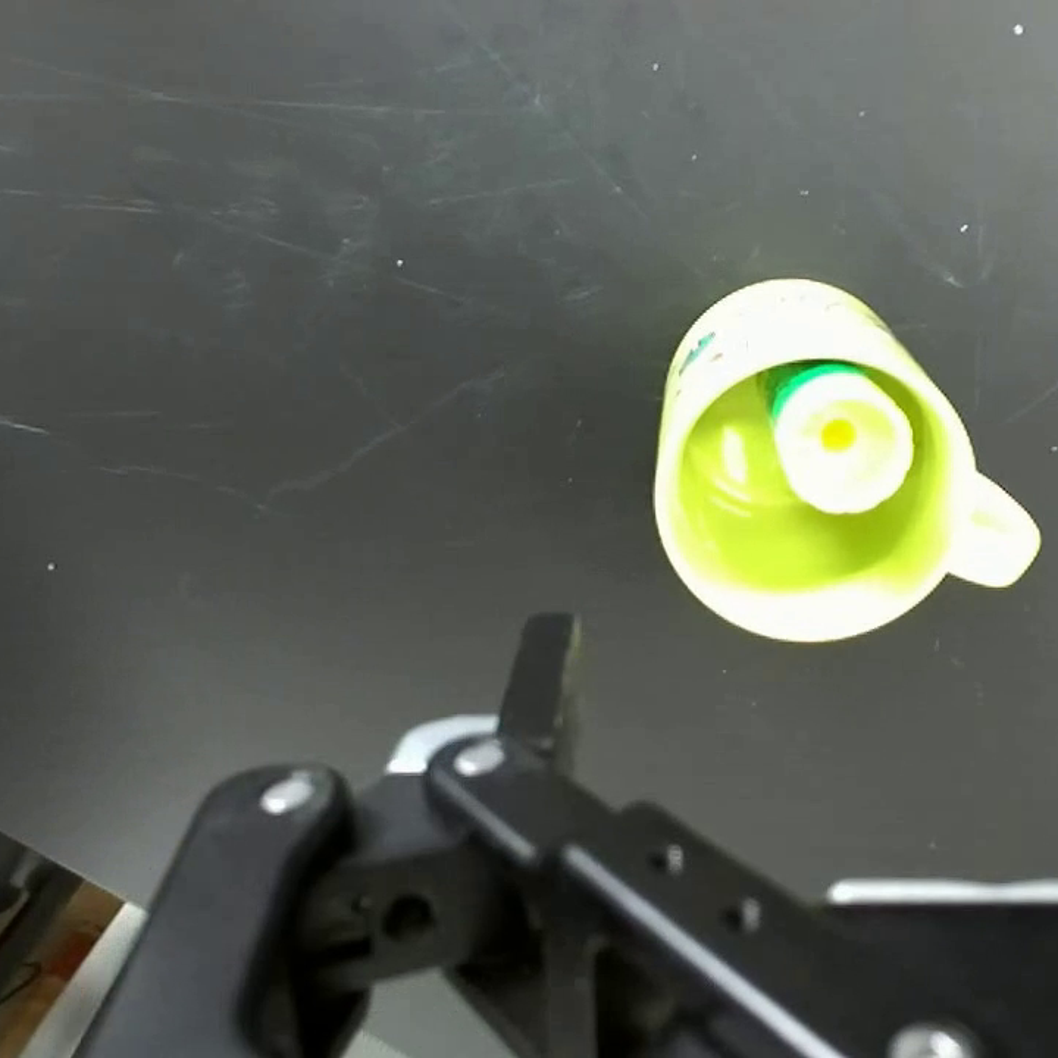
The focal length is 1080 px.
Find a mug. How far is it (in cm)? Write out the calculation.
Position in the image: (808, 610)
Opposite edges: (678, 574), (940, 390)
Size in the image = √((940 - 678)² + (574 - 390)²) = 320 px
Actual size ≈ 8.5 cm
Distance from the camera = focal length · actual size / size in the image = 1080 · 8.5 / 320 = 28.7 cm
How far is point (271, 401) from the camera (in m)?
0.380
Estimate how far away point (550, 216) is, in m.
0.354
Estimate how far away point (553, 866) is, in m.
0.092
